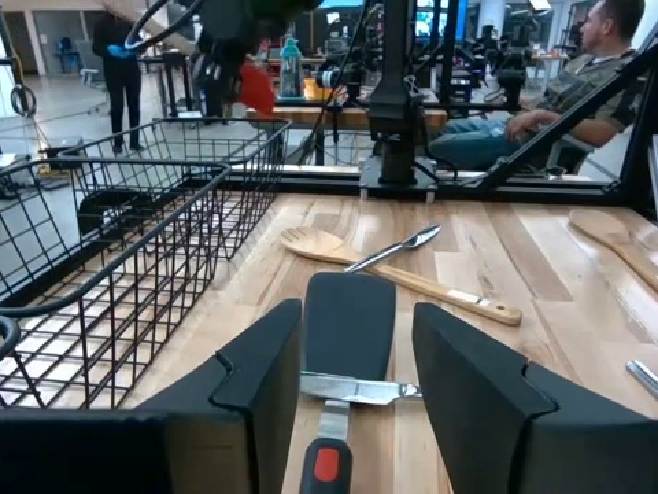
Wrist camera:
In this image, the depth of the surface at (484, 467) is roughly 7.0 centimetres.
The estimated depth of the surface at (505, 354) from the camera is 7.6 centimetres.
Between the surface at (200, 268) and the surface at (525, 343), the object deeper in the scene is the surface at (200, 268).
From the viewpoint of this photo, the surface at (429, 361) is 9.2 centimetres away.
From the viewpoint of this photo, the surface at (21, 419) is 3.5 centimetres away.
